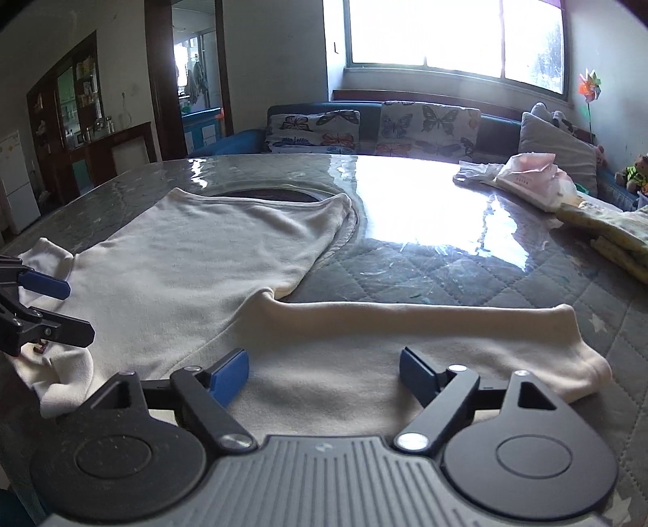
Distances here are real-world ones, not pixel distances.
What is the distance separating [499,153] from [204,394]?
2.01 metres

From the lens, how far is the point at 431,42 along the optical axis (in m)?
1.89

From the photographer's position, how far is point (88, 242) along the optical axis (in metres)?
0.34

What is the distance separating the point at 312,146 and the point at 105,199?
1410mm

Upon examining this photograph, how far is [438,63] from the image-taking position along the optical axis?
6.522 feet

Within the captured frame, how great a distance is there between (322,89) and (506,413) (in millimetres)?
2191

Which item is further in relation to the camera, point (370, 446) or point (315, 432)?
point (315, 432)

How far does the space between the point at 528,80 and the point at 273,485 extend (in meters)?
3.11

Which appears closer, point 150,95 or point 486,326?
point 486,326

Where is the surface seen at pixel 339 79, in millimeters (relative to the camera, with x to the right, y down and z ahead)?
(123, -1625, 2041)

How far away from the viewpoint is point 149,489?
37 millimetres

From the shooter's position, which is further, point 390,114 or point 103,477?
point 390,114

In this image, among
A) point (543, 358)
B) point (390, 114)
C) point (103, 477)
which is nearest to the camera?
point (103, 477)

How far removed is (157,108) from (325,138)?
1702 millimetres

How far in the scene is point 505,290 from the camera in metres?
0.21

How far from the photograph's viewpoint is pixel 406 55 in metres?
2.03

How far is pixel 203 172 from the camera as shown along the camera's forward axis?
549 mm

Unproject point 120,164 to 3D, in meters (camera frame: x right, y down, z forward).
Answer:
(-2.096, -1.196, 2.414)

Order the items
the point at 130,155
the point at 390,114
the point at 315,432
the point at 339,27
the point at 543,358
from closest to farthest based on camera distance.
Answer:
1. the point at 315,432
2. the point at 543,358
3. the point at 390,114
4. the point at 339,27
5. the point at 130,155

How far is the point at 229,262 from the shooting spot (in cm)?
26.7

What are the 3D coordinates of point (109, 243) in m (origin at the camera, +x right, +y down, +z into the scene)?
(-0.267, -0.047, 0.302)

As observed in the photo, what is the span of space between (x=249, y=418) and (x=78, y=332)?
0.14m

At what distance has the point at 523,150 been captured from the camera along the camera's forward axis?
4.574 feet
